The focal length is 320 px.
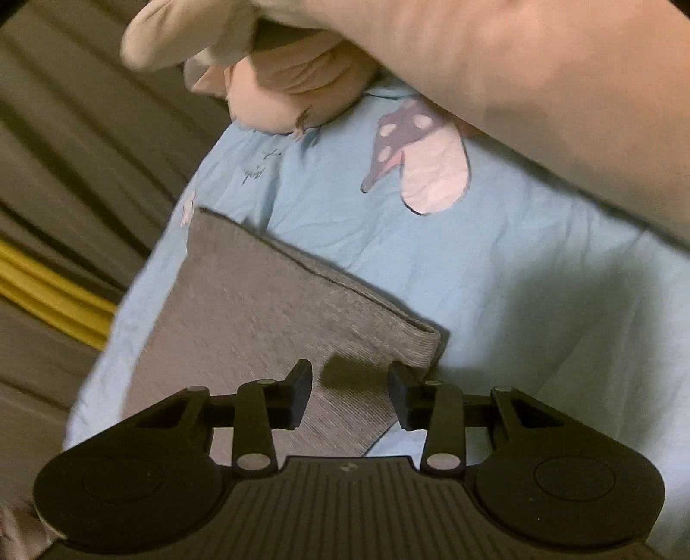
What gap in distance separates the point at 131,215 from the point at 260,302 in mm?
1086

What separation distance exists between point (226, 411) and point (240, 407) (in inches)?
0.43

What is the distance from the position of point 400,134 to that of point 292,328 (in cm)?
17.3

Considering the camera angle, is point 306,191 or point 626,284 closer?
point 626,284

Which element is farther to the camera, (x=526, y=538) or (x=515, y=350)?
(x=515, y=350)

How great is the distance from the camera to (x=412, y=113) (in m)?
0.239

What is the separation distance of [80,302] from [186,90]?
86.1 cm

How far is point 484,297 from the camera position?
0.157 metres

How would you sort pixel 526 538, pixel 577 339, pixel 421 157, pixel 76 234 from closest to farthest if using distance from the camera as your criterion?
pixel 526 538
pixel 577 339
pixel 421 157
pixel 76 234

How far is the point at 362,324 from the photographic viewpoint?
0.574 ft

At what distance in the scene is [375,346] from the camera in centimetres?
16.7

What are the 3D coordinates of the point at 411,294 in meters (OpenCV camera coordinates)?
(0.035, 0.000, 0.183)

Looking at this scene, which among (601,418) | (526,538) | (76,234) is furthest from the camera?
(76,234)

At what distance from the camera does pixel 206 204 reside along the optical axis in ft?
1.345

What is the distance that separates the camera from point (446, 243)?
182 millimetres

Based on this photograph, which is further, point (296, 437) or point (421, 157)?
point (421, 157)

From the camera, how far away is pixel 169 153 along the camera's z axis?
0.959 meters

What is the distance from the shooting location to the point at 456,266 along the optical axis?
17.2cm

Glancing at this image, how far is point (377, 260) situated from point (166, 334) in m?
0.216

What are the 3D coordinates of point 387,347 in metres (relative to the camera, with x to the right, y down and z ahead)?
(0.019, 0.028, 0.163)

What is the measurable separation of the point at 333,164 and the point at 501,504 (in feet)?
0.923

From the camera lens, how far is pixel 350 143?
0.901ft

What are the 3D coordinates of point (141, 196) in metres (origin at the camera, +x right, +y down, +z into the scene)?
(-0.759, -0.356, 0.963)
